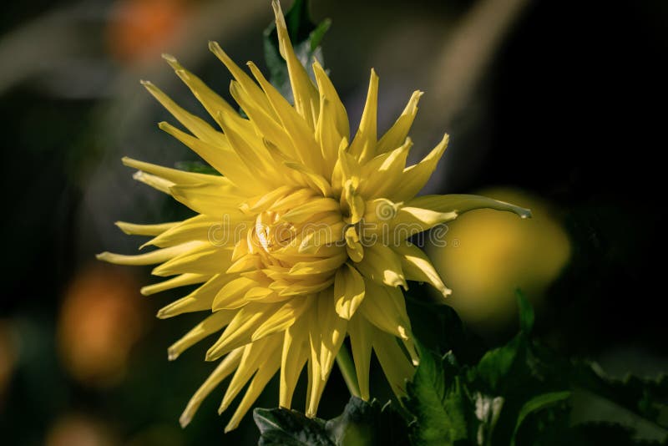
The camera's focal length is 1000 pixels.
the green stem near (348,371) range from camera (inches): 14.4
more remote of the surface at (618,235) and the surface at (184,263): surface at (618,235)
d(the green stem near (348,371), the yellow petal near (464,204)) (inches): 3.0
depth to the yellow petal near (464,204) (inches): 13.3
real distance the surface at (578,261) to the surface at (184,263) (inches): 6.3
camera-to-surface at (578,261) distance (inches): 16.1
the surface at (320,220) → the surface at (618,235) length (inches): 5.3
